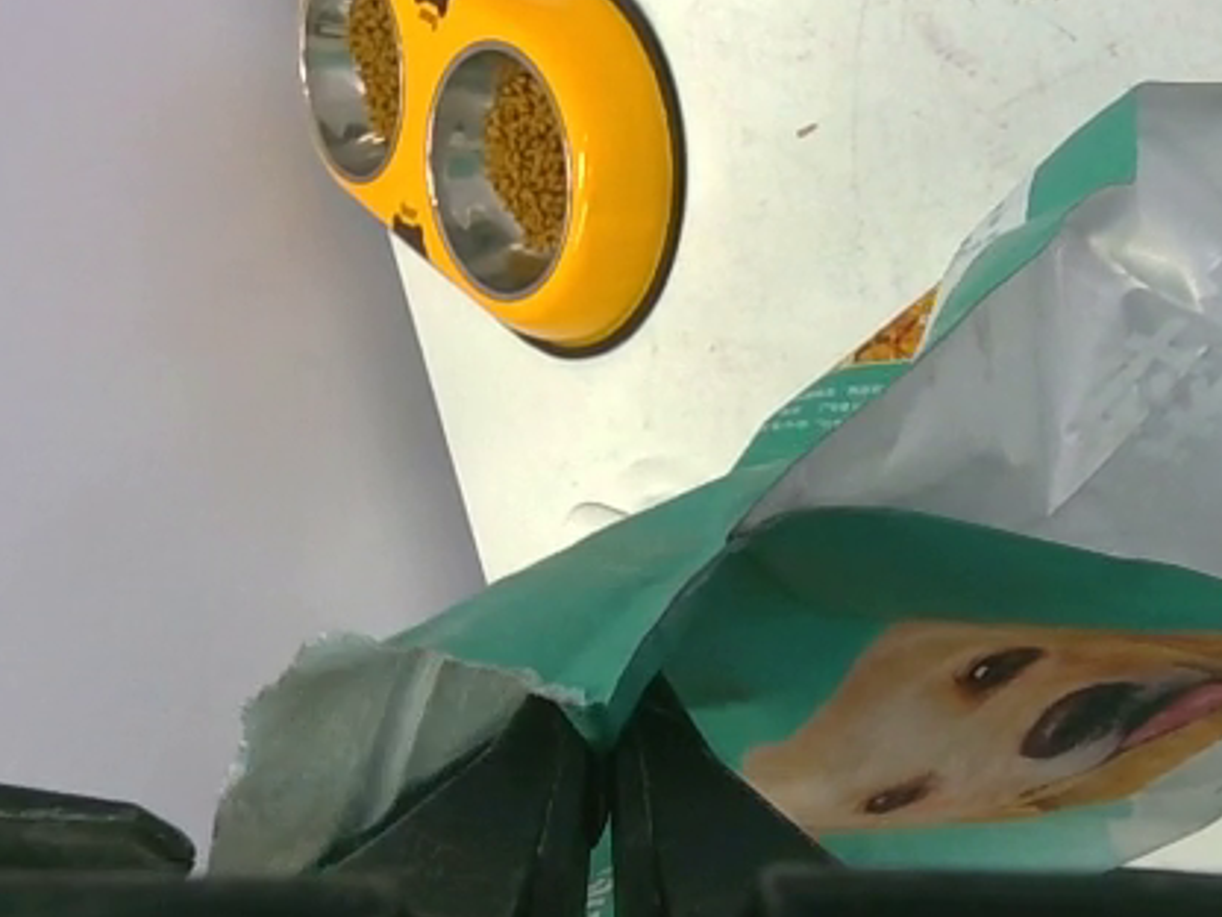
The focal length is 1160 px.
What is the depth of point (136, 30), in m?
0.807
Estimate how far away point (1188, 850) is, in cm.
46.2
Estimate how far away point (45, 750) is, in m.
0.705
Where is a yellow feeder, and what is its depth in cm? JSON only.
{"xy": [492, 10], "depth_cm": 61.6}
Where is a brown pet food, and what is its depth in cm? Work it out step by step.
Location: (524, 142)
Edges: (515, 65), (536, 252)
Size in pixels = √((536 - 515)² + (252 - 65)²) = 188 px
True size ≈ 10.2 cm
Distance from the camera = focal length × true size / size in pixels = 1160 × 10.2 / 188 = 62.9 cm
